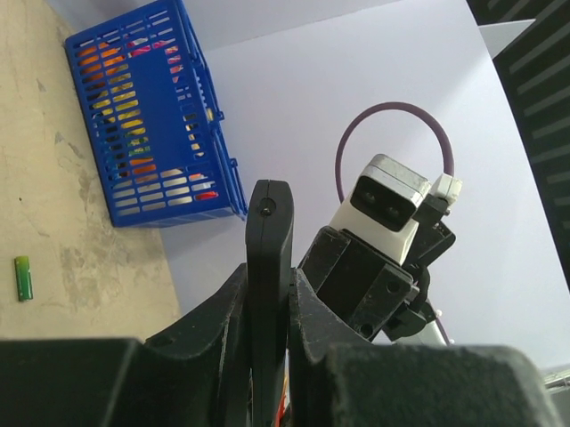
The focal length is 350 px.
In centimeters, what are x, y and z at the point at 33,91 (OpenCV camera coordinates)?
(-33.2, -16.2, 44.3)

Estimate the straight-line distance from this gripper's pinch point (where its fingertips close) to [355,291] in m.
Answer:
0.097

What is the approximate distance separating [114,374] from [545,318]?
40.43 inches

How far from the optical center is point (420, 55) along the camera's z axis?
2.915ft

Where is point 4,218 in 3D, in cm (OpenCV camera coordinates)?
(-27.9, 0.2, 33.4)

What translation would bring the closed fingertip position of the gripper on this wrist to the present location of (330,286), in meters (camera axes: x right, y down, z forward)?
(0.035, 0.022, 0.082)

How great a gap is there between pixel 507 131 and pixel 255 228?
975mm

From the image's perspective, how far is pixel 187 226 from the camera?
82.2 cm

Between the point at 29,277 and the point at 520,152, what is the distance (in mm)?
1008

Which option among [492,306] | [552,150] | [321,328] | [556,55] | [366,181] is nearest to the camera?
[321,328]

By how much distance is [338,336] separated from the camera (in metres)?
0.076

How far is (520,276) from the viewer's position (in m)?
0.828

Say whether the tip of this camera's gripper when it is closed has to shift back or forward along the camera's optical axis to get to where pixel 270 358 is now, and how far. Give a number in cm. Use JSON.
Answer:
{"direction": "back", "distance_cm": 3.5}

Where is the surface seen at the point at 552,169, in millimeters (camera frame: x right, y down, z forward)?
(1848, -331, 2420)

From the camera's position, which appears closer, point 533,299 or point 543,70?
point 533,299

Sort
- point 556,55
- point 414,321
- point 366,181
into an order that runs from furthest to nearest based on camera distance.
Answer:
point 556,55, point 414,321, point 366,181

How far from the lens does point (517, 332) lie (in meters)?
0.814

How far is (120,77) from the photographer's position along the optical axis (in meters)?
0.561

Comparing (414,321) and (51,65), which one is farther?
(51,65)

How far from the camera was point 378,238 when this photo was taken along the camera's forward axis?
24.7 cm

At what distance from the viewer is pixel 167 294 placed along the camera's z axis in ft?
2.397

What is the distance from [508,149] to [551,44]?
78.10 inches

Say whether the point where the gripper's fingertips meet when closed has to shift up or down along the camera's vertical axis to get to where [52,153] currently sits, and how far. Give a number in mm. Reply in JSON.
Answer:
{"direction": "up", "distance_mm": 106}

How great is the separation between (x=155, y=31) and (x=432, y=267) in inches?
29.56

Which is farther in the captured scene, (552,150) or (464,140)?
(552,150)

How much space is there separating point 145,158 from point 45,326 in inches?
11.54

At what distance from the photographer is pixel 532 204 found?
848 mm
